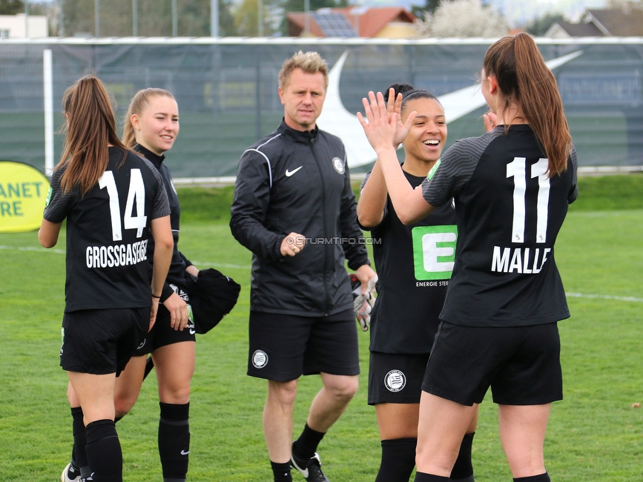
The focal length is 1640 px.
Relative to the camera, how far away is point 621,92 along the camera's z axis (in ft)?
104

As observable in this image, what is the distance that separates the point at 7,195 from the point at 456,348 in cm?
2103

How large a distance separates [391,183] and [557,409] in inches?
201

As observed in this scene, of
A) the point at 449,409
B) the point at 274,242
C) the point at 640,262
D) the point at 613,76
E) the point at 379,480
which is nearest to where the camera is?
the point at 449,409

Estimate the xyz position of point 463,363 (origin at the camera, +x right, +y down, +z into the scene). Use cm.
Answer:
(45, 39, 523)

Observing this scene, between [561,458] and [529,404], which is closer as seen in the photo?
[529,404]

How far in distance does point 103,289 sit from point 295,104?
1.83 m

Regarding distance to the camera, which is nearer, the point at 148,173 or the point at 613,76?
the point at 148,173

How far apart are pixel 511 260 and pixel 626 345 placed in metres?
8.57

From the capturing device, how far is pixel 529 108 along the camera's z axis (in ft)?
16.7

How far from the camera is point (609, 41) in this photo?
3155 centimetres

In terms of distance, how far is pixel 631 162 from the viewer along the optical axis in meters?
31.9

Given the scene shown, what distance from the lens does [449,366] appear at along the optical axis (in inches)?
207

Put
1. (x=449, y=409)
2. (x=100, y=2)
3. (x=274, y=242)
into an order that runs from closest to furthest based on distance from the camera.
(x=449, y=409) → (x=274, y=242) → (x=100, y=2)

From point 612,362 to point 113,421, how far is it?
654cm

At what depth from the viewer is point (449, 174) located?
5.13 meters

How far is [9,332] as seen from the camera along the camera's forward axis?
46.9 ft

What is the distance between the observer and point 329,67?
29609 mm

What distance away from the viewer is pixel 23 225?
84.3 ft

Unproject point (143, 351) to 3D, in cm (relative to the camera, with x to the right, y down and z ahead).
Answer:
(-83, 51, 768)

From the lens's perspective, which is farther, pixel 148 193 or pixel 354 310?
pixel 354 310

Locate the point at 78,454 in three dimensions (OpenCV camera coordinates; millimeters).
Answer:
(-1134, 994, 7674)

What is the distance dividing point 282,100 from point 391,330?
208cm
